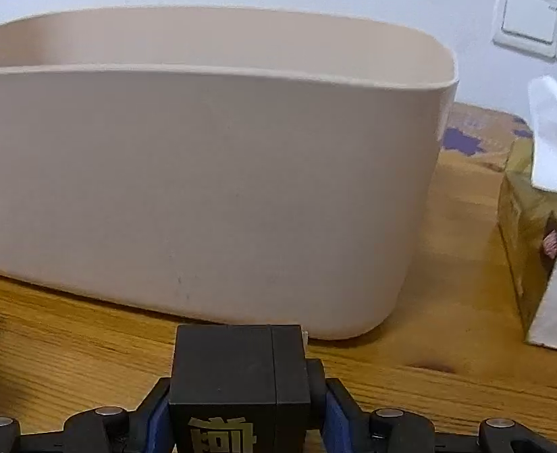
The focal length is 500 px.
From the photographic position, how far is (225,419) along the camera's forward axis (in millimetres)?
114

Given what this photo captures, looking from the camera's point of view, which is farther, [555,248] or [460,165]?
[460,165]

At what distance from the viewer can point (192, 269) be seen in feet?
0.64

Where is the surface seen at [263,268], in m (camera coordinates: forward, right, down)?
(0.190, -0.006, 0.016)

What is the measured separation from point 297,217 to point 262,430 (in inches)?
3.14

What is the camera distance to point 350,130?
154 mm

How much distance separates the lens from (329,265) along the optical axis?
0.610ft

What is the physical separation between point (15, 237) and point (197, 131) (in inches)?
4.21

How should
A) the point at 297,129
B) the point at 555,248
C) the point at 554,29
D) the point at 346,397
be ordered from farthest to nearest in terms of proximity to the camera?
the point at 554,29
the point at 555,248
the point at 297,129
the point at 346,397

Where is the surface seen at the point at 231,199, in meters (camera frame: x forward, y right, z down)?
(0.174, -0.016, -0.009)

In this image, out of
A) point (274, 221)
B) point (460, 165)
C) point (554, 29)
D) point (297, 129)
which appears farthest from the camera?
point (554, 29)

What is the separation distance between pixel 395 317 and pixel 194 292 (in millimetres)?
100

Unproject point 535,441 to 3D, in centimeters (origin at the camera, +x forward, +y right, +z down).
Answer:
(7.8, 4.8, 3.8)

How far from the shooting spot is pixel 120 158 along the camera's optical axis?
171mm

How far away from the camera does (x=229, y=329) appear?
137 mm

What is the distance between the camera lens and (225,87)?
151 millimetres

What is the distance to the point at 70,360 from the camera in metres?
0.20

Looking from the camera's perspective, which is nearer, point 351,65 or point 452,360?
point 452,360

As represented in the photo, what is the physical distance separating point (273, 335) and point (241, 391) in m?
0.02

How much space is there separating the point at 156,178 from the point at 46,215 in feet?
0.19

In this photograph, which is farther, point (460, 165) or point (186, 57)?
point (460, 165)

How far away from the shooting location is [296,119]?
0.505 feet

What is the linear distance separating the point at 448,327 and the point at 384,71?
17.5 cm
